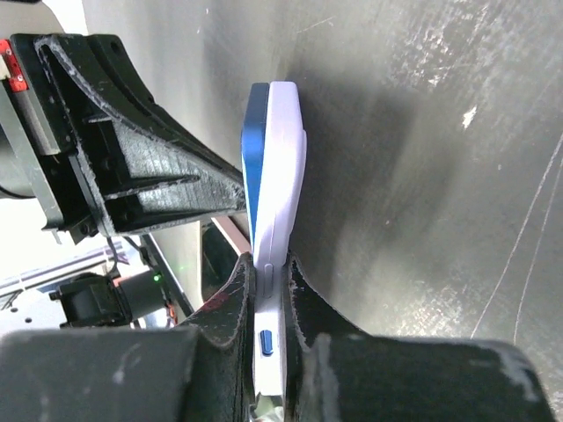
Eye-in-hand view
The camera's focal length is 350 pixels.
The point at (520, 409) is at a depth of 3.1 cm.
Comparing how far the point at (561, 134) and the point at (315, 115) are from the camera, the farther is the point at (315, 115).
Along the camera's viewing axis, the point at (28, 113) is 15.1 cm out.
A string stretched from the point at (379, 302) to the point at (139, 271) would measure 52.5 cm.
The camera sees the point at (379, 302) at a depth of 15.9 cm.
